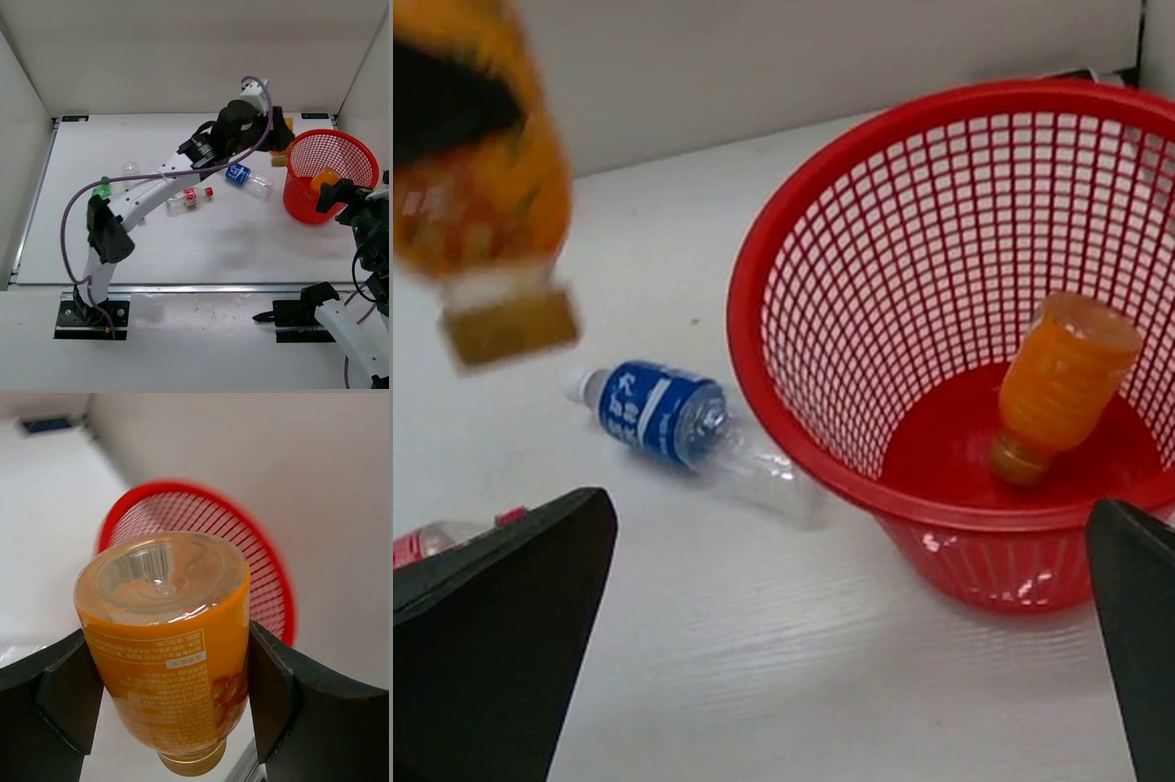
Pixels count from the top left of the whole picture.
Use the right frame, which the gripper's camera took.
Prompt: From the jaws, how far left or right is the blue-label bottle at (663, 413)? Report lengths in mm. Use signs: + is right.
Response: -143

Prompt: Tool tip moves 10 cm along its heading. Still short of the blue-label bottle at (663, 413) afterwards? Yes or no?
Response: Yes.

